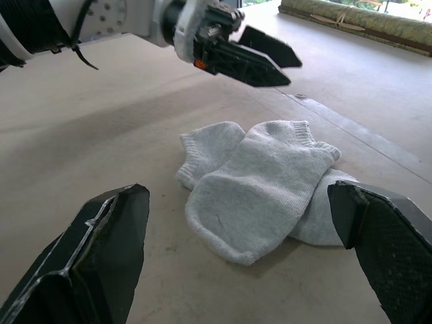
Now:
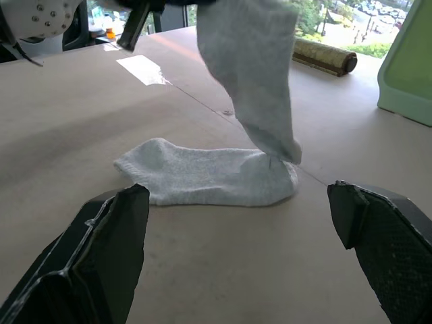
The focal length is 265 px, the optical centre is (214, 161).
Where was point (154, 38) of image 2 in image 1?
hidden
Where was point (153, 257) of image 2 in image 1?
[231, 247]
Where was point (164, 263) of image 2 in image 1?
[243, 254]
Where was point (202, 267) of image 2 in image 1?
[286, 263]
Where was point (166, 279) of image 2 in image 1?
[247, 272]
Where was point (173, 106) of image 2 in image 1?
[240, 88]
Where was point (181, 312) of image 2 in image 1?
[267, 311]
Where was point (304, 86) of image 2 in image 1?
[387, 68]
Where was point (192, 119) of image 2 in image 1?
[262, 102]
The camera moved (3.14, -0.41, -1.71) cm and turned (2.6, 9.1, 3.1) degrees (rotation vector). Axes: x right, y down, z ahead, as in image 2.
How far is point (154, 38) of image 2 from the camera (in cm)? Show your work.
In image 1: hidden, so can't triangulate
Depth by eye ≈ 64.2 cm
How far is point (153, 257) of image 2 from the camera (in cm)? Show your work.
In image 1: (231, 247)
Lens distortion: small
Corrected for the turn = (231, 247) rotated by (-2.6, -9.1, -3.1) degrees = (194, 261)
Disparity in x = 194 − 153 = 41 px
Pixels from centre = 194 − 214 = -20 px
Depth = (focal length × move right − pixels from centre × move ahead) / disparity = (265 × 3.14 − (-20) × (-1.71)) / 41 = (832.1 − 34.2) / 41 = 797.9 / 41 = 19.5 cm
